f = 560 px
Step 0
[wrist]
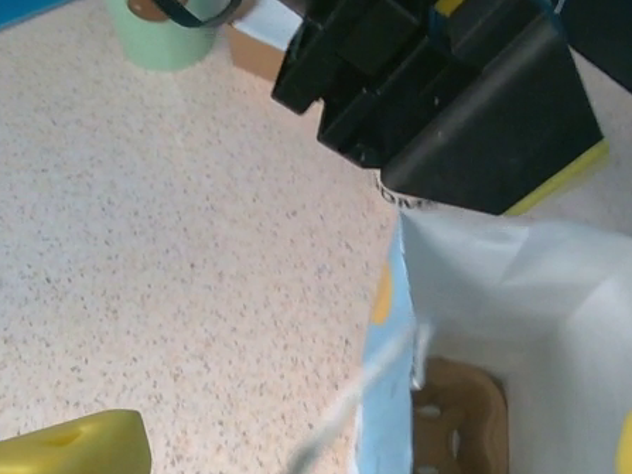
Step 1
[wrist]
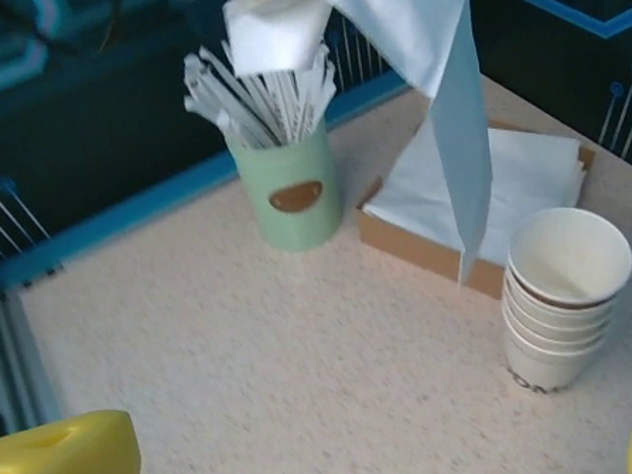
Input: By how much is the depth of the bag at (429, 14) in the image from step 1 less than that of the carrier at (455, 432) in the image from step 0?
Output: 14.8 cm.
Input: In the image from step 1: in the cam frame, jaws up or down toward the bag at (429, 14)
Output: Up.
